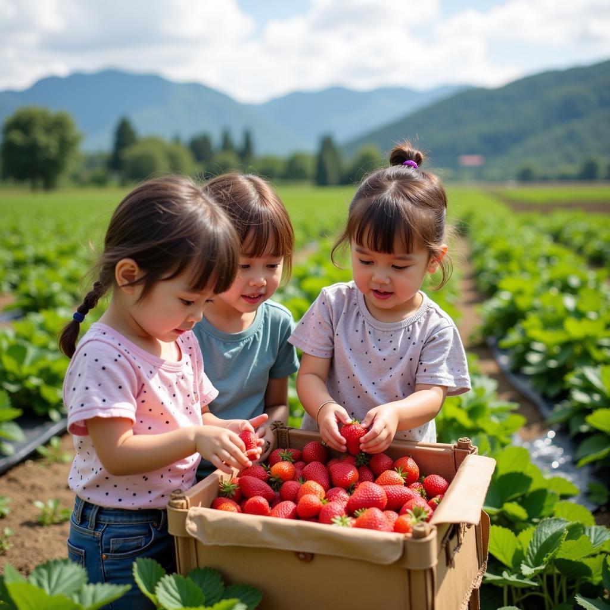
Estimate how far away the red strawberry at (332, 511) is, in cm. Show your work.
Edge pixels: (319, 513), (346, 513)
Physical size ≈ 7.4 cm
Size in pixels = 346 - 319 = 27 px
Focal length ≈ 670 px
Distance = focal length * physical size / size in pixels = 670 * 7.4 / 27 = 183.6 cm
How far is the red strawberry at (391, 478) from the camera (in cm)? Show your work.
Edge pixels: (375, 481), (404, 481)
Physical size ≈ 9.0 cm
Size in pixels = 404 - 375 = 29 px
Distance = focal length * physical size / size in pixels = 670 * 9.0 / 29 = 207.9 cm
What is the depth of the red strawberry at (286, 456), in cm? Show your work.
Edge pixels: (268, 458), (301, 453)
Physical size ≈ 11.3 cm
Size in pixels = sqrt((301 - 268)^2 + (458 - 453)^2) = 33 px
Distance = focal length * physical size / size in pixels = 670 * 11.3 / 33 = 229.4 cm
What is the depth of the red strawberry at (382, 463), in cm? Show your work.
Edge pixels: (370, 468), (391, 458)
Physical size ≈ 7.6 cm
Size in pixels = sqrt((391 - 370)^2 + (468 - 458)^2) = 23 px
Distance = focal length * physical size / size in pixels = 670 * 7.6 / 23 = 221.4 cm
